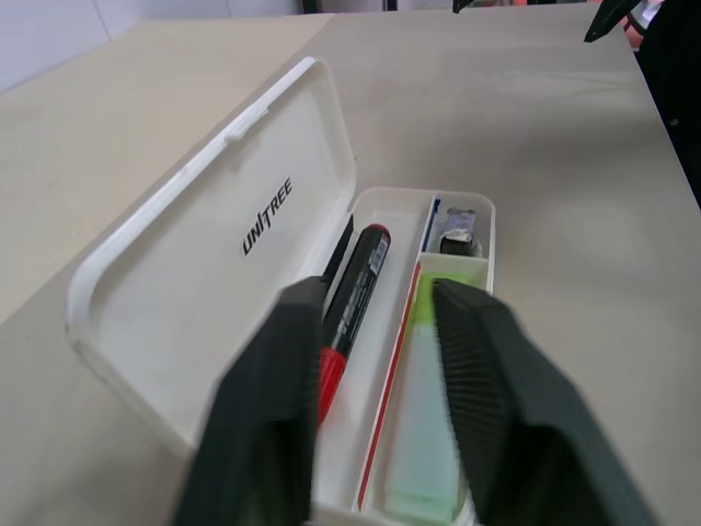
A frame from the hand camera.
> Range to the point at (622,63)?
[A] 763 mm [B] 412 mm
B
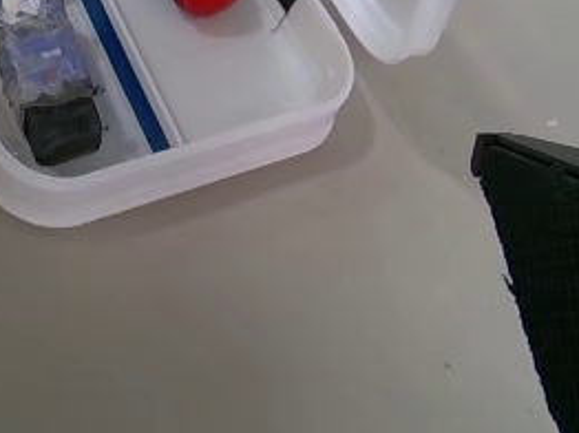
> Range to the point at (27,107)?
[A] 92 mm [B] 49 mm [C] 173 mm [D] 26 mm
C
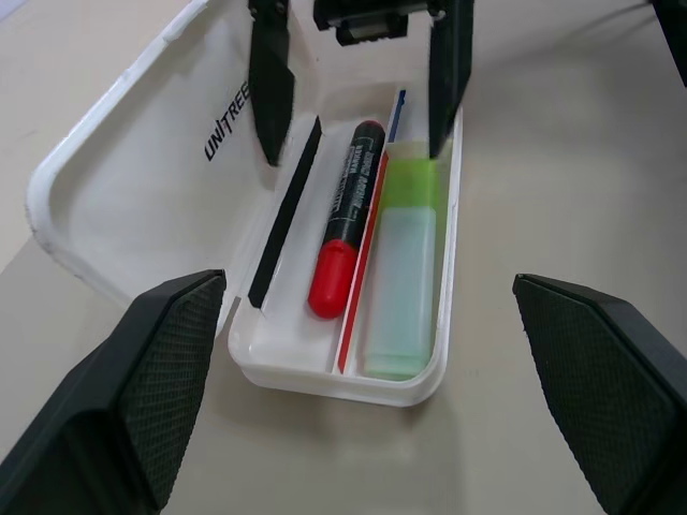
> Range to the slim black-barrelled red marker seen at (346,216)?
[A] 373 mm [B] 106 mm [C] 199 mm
C
